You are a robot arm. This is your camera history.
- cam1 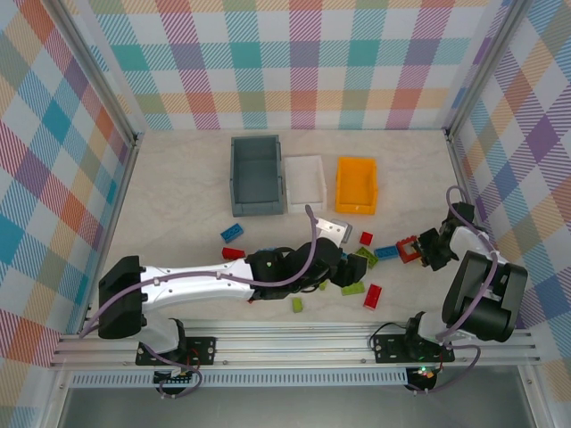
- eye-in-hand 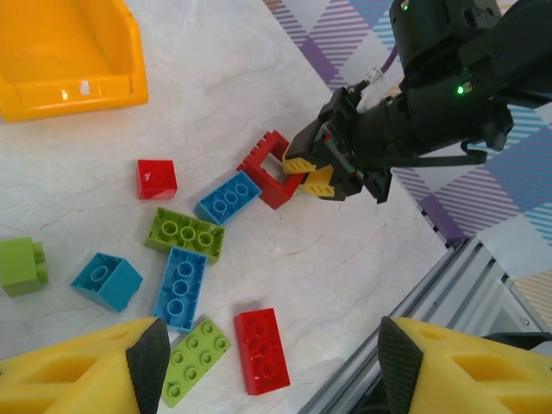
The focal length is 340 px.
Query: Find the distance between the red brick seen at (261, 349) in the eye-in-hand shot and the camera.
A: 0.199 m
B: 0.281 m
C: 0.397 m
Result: B: 0.281 m
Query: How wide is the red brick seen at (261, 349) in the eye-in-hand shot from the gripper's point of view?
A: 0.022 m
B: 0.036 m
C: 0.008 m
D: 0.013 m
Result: B: 0.036 m
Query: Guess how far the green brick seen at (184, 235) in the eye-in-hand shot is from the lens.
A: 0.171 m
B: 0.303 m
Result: B: 0.303 m
